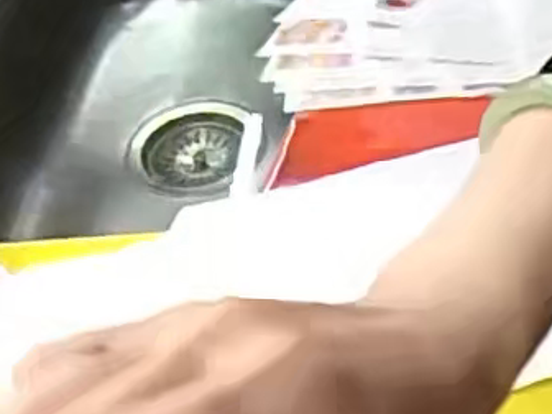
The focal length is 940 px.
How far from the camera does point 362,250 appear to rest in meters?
0.50

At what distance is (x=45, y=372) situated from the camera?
22.2 cm

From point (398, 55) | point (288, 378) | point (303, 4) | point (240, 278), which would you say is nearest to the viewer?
point (288, 378)

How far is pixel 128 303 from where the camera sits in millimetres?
479

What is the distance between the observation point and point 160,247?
497 millimetres

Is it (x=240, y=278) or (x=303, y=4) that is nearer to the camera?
(x=240, y=278)

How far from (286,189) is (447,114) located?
106mm

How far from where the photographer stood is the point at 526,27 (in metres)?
0.58

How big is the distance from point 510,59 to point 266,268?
0.20 m

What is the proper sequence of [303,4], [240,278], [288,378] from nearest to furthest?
[288,378], [240,278], [303,4]

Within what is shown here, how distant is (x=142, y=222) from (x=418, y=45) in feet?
0.79

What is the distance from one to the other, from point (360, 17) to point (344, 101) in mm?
79

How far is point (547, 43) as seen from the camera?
0.57 m

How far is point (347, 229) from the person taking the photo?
500mm

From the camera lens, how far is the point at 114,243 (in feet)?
1.64

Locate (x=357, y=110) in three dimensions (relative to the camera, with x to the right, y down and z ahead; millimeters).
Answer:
(49, -57, 555)

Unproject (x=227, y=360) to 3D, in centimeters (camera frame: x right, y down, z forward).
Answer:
(-1.0, 3.3, 20.5)

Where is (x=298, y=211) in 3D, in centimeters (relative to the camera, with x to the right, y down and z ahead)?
(1.2, 0.2, 50.4)

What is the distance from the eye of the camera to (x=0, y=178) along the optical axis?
0.92 metres

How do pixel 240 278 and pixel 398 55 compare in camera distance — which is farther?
pixel 398 55

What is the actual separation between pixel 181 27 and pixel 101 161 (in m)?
0.16

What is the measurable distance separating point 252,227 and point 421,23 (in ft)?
0.65

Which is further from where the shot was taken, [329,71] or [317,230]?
[329,71]
